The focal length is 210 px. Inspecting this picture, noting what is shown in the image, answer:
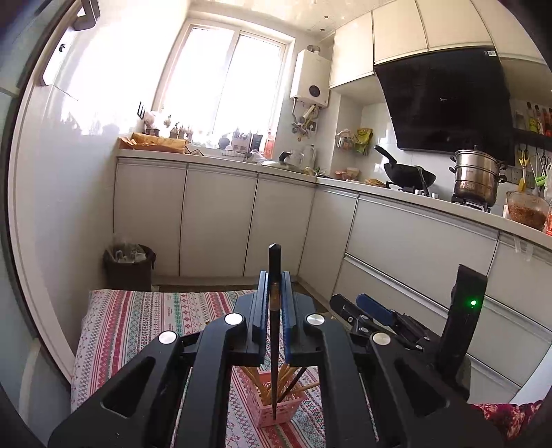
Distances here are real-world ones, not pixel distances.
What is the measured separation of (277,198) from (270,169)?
182 millimetres

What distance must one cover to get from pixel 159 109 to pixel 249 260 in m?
1.417

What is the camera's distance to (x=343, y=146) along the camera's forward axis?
1605 mm

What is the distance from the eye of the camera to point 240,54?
1.520 m

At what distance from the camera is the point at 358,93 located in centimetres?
141.8

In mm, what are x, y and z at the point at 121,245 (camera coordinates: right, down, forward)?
(-805, 103, 899)

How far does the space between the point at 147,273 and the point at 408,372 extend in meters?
1.074

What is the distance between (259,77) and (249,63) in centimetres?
18.3

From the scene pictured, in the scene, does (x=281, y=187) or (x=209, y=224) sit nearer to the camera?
(x=209, y=224)

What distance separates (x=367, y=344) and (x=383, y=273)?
0.945 m

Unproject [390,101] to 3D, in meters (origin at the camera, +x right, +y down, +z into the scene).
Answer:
(0.785, -0.850, 1.119)

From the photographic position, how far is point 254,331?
76mm

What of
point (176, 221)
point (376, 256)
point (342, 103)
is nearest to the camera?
point (376, 256)

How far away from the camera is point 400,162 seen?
1341 millimetres

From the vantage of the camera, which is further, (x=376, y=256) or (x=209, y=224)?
(x=209, y=224)

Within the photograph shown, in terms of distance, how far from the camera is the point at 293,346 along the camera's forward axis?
6.8 centimetres

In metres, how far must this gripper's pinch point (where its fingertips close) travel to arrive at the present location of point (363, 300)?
0.168

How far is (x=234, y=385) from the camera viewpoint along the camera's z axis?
350mm

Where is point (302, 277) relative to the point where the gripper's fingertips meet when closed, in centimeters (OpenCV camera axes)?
(18.5, 33.0, 134.6)

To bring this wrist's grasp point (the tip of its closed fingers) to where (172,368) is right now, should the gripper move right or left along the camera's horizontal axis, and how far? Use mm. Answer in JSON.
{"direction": "left", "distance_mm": 36}

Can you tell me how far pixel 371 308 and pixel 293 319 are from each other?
7.66 inches

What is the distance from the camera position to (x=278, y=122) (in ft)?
5.635

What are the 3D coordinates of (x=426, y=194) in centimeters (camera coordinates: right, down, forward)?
(66.2, -13.8, 75.6)

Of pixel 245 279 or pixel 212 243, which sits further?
pixel 245 279

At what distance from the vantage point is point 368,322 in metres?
0.162

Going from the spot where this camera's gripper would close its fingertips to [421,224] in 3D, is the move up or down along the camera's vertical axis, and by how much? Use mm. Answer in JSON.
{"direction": "up", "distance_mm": 41}

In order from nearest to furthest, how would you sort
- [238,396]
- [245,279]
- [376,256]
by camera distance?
[238,396]
[376,256]
[245,279]
